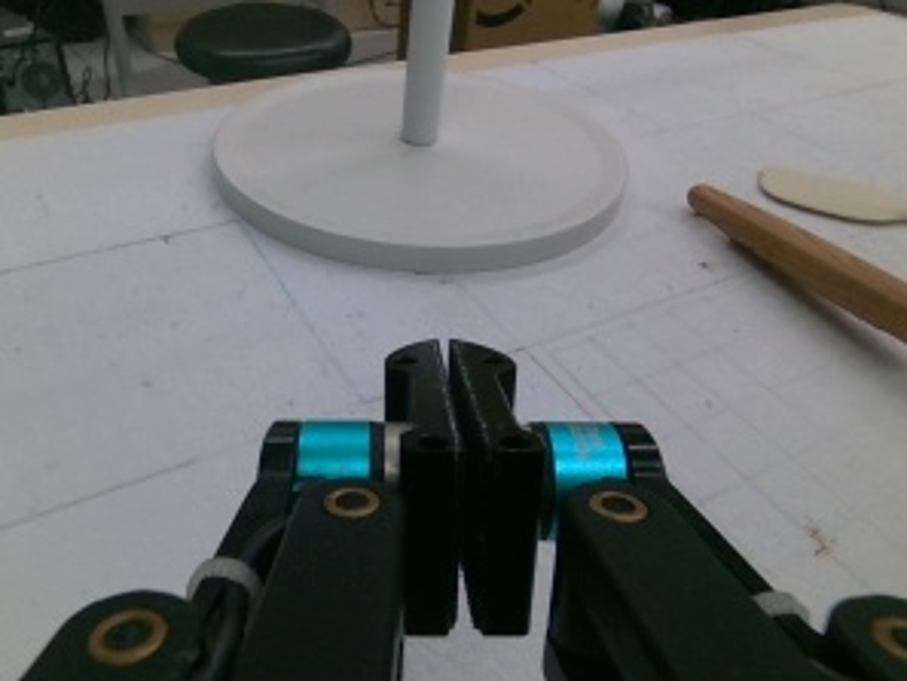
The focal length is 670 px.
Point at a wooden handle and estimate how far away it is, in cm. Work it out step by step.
Position in the image: (881, 297)
Opposite edges: (807, 287), (830, 244)
Span in pixels = √((830 − 807)² + (287 − 244)²) = 49 px
Real span ≈ 1.8 cm
Distance = focal length × real span ÷ span in pixels = 670 × 1.8 ÷ 49 = 24.6 cm
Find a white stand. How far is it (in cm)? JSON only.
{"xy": [484, 190], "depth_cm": 30.3}
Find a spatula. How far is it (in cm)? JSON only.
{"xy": [847, 200], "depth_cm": 32.5}
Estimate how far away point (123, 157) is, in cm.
33.9
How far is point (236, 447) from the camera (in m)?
0.200
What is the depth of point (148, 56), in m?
2.136
